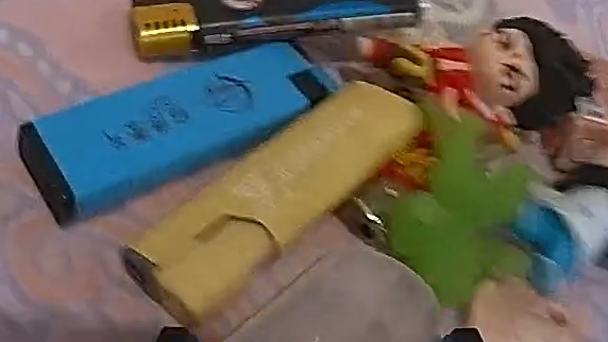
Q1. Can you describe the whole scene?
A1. Several small objects are crowded together on a pale pink patterned surface. A blue and a yellow lighter-like item lie side by side, with a green object and a small black-haired figure in red and yellow to their right. The image is somewhat blurry, and dark tips show at the bottom edge.

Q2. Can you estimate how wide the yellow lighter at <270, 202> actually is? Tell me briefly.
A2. 0.021 meters

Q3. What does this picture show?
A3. It shows a close-up of small items, including lighter-like objects and a little figure, lying on a patterned pinkish surface.

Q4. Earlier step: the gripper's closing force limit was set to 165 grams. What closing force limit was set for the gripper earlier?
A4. 165 grams

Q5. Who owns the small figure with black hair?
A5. The photo can't tell me that.

